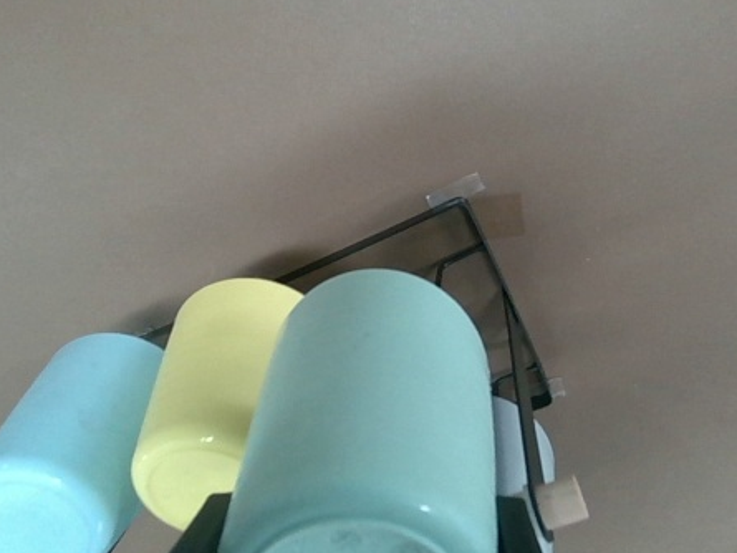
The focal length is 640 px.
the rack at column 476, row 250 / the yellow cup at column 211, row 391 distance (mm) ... 171
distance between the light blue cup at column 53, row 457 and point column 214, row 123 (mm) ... 183
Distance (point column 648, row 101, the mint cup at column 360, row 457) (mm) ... 264
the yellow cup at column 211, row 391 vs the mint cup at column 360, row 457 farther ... yellow cup
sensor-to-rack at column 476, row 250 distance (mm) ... 345
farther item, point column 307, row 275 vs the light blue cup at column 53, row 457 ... point column 307, row 275
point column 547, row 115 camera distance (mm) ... 320
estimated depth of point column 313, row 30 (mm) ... 321
